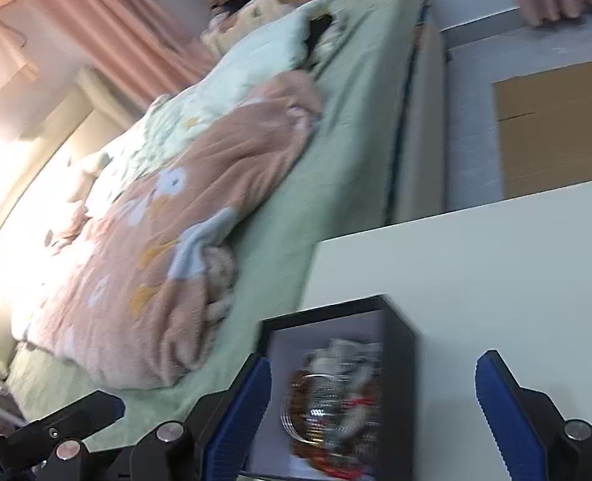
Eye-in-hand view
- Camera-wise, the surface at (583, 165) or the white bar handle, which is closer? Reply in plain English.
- I'd need a view that shows the white bar handle, and this one doesn't.
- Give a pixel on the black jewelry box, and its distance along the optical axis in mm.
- (401, 390), 207 millimeters
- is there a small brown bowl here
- No.
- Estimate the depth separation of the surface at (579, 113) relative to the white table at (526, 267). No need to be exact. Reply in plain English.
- Looks like 575 millimeters.
